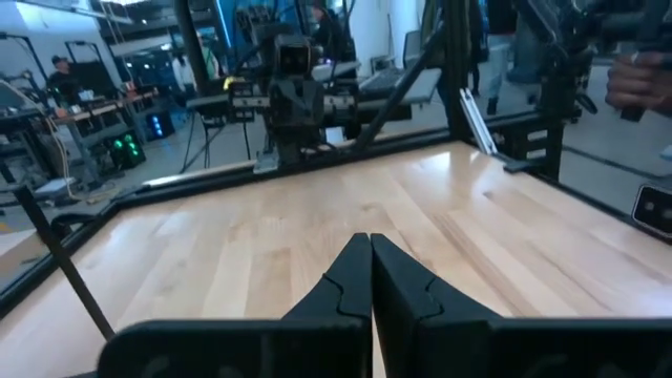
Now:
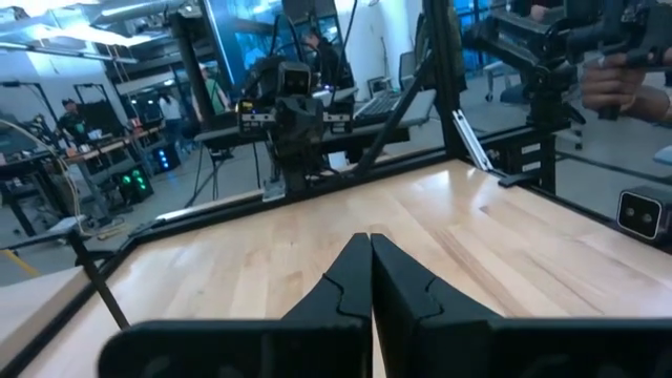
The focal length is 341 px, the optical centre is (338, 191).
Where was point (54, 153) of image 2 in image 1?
[42, 112]
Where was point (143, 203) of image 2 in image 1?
[134, 169]
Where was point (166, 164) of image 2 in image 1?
[160, 131]
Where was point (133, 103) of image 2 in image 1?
[128, 66]
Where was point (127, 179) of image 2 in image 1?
[119, 143]
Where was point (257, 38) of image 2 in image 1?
[258, 2]
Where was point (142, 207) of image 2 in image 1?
[133, 173]
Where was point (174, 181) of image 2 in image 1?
[168, 148]
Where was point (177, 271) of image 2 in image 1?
[159, 240]
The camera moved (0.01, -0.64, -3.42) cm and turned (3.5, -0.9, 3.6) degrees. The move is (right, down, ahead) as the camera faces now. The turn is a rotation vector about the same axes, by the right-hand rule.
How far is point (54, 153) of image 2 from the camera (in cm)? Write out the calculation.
Match in image 1: (42, 112)
Lens distortion: small
With the camera's turn undone = (42, 112) rotated by (-3.5, 0.9, -3.6) degrees = (51, 153)
Parallax in x = 51 - 54 = -3 px, too small to triangulate
Depth ~ 391.5 cm
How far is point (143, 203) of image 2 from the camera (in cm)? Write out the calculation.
Match in image 1: (134, 169)
Lens distortion: small
With the camera's turn undone = (134, 169) rotated by (-3.5, 0.9, -3.6) degrees = (141, 203)
Parallax in x = 141 - 143 = -2 px, too small to triangulate
Depth ~ 459.1 cm
